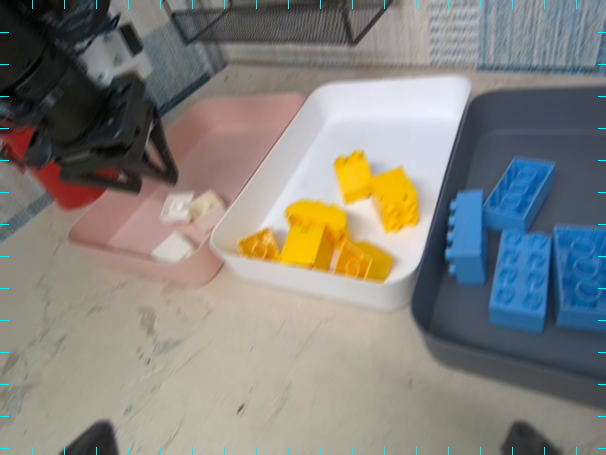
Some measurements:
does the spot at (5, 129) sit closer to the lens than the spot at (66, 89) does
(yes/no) no
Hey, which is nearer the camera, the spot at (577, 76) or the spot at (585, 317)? spot at (585, 317)
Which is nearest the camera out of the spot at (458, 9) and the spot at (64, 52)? spot at (64, 52)
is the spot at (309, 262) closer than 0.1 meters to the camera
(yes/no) no
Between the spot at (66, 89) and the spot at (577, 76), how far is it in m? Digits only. 0.500
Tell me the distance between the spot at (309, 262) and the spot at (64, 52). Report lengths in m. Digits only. 0.231
